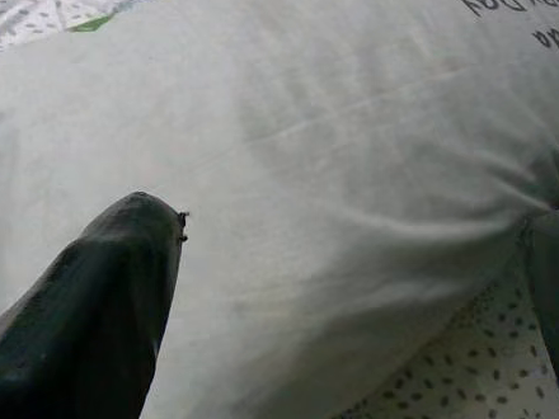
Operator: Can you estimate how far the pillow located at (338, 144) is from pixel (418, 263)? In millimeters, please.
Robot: 76 millimeters
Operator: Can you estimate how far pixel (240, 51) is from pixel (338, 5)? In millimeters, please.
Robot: 81 millimeters
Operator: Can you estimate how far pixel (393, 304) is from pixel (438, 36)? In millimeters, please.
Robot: 179 millimeters
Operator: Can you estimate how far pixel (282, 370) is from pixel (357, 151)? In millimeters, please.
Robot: 118 millimeters
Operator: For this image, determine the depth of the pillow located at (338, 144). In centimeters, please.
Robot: 27.1 centimeters
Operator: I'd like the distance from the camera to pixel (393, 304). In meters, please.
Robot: 0.260 meters
